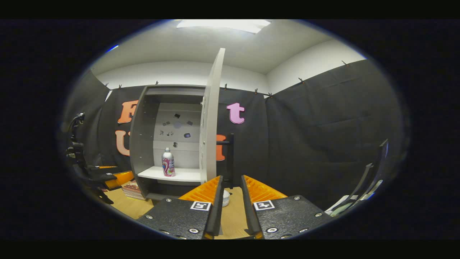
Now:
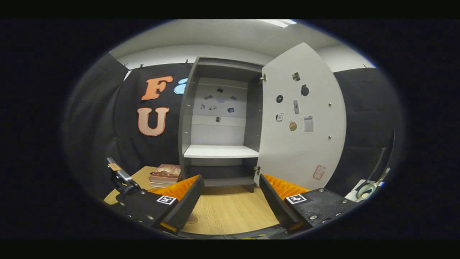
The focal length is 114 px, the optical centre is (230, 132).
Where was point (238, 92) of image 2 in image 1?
[194, 116]
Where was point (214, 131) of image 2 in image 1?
[172, 155]
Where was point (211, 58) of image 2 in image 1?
[159, 86]
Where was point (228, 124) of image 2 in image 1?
[184, 149]
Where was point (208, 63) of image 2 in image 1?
[155, 92]
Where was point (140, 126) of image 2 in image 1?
[118, 146]
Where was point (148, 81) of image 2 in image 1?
[123, 104]
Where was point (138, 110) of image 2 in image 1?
[116, 132]
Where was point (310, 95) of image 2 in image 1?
[206, 126]
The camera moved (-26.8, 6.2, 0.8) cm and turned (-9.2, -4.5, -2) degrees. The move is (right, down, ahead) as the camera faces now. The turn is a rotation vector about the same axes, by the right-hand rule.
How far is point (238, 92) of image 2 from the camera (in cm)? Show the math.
In image 1: (194, 116)
Lens distortion: too large to triangulate
Depth by eye ≈ 84.7 cm
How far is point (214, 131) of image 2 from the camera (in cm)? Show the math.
In image 1: (172, 155)
Lens distortion: too large to triangulate
Depth by eye ≈ 82.5 cm
